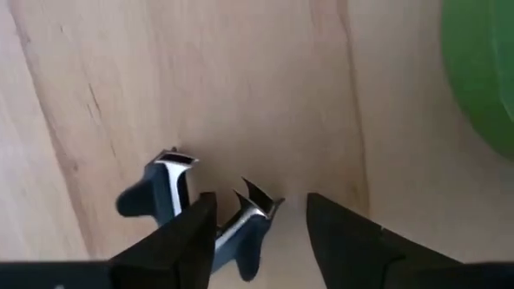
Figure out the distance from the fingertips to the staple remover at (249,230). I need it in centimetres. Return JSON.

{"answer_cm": 1.1}

